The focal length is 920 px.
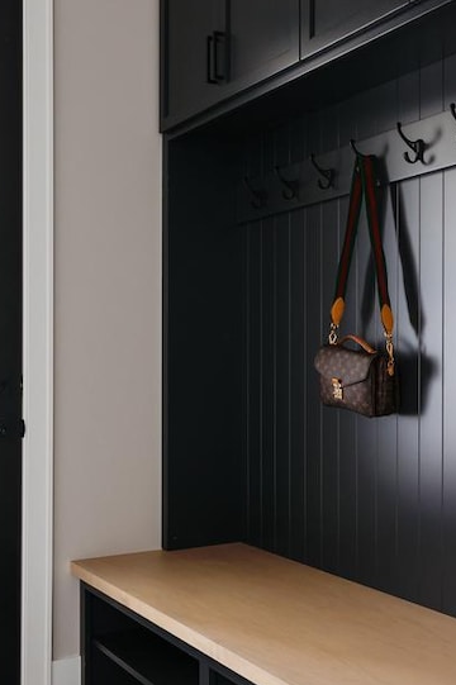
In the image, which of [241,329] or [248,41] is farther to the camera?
[241,329]

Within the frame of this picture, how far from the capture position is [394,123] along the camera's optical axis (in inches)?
89.5

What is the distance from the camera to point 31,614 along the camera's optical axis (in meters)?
2.68

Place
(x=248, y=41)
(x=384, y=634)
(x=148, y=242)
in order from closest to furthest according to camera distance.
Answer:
(x=384, y=634), (x=248, y=41), (x=148, y=242)

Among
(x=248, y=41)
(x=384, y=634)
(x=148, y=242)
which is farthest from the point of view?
(x=148, y=242)

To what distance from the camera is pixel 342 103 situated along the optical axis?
2.47 m

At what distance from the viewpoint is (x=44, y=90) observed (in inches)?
107

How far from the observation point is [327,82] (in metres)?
2.28

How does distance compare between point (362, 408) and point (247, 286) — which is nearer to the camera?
point (362, 408)

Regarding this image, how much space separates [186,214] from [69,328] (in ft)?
1.72

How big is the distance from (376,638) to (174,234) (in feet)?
4.75

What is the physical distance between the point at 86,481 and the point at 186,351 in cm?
51

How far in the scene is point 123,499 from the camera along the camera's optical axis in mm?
2833

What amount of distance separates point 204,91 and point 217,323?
29.2 inches

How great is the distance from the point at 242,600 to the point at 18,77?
1.59 meters

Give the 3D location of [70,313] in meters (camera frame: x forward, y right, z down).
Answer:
(2.75, -0.47, -0.09)

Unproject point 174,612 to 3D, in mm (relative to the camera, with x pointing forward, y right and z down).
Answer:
(2168, -127, 637)

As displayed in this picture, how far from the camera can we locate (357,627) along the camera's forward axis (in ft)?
6.62

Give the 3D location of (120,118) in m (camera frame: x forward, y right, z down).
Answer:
(2.85, -0.33, -0.68)

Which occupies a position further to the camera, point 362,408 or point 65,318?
point 65,318

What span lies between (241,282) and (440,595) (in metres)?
1.25

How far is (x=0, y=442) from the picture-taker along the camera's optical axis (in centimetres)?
264

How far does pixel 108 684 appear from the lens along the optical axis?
275cm
